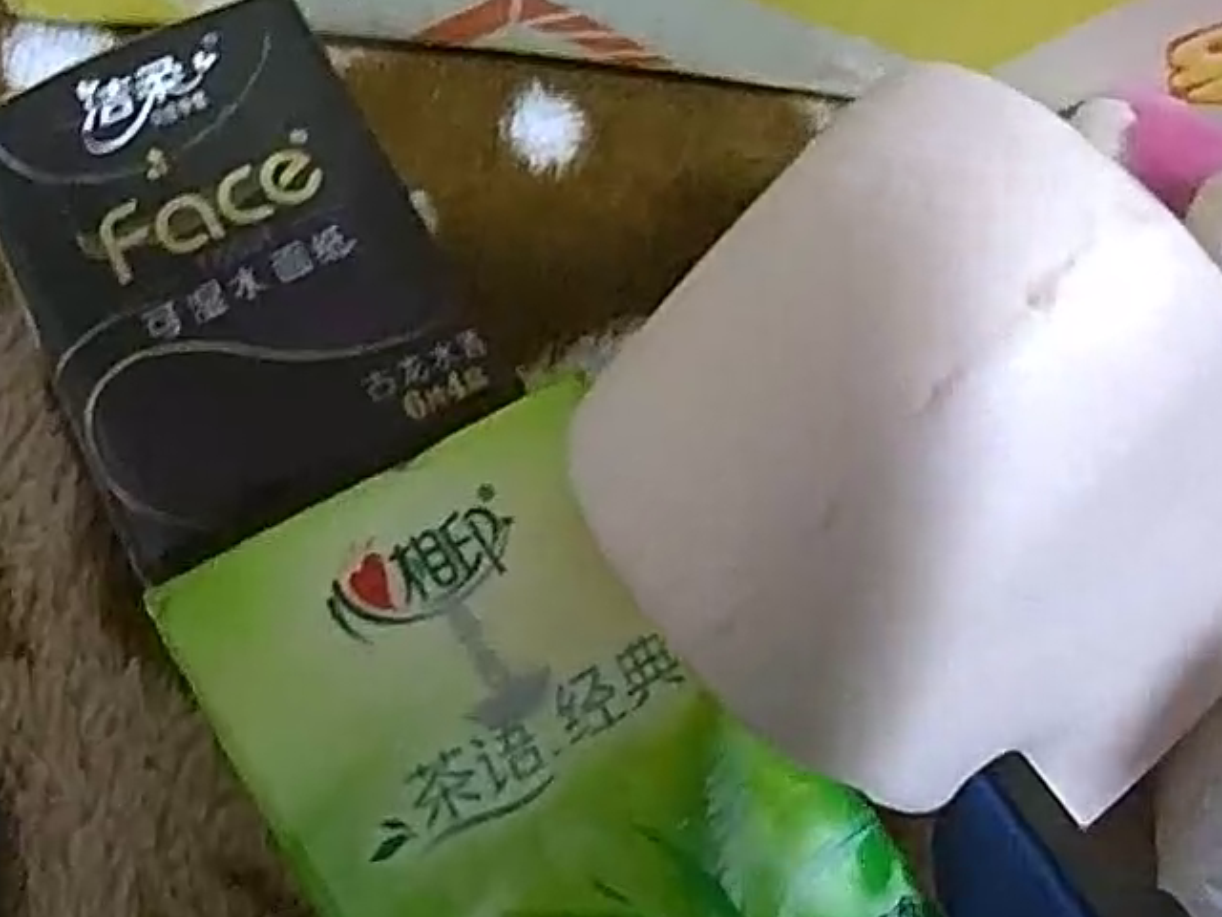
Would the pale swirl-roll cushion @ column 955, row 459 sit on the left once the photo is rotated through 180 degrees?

Yes

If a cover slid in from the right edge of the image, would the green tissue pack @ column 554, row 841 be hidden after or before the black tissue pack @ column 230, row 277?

Before

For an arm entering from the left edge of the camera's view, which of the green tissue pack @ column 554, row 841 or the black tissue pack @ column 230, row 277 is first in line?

The black tissue pack

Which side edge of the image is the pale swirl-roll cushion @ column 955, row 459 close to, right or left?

Right

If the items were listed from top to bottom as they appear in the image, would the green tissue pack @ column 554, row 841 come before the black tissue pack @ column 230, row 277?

No

